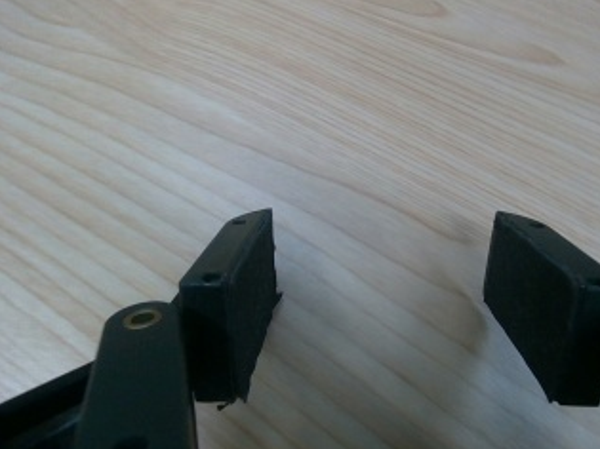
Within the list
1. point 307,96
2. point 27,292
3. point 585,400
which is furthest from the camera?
point 307,96

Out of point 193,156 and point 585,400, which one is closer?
point 585,400

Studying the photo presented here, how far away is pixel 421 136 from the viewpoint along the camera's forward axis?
0.442 ft

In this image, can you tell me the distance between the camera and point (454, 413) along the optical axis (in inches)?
3.78

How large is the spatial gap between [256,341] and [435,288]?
2.17 inches

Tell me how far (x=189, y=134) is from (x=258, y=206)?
0.114 feet

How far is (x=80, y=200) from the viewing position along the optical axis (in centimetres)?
12.3

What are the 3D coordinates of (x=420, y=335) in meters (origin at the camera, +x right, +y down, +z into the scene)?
(0.031, 0.029, 0.105)

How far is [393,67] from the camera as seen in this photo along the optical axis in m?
0.15

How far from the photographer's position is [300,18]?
0.529ft

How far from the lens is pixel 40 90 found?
0.468 ft

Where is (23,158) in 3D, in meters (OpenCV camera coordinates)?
(-0.081, -0.019, 0.130)

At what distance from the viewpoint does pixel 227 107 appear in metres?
0.14

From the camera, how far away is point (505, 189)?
0.12 m

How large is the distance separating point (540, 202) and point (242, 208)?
0.09 meters

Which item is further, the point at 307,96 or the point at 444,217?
the point at 307,96

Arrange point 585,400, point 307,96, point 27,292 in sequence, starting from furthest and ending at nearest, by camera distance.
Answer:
point 307,96, point 27,292, point 585,400

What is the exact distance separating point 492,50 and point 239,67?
0.320ft

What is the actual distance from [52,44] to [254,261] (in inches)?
5.04

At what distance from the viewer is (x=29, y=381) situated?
0.10 m

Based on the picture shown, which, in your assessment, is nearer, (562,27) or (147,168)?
(147,168)

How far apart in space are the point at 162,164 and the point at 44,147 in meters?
0.04

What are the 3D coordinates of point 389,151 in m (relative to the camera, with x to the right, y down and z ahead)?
(0.029, -0.024, 0.132)
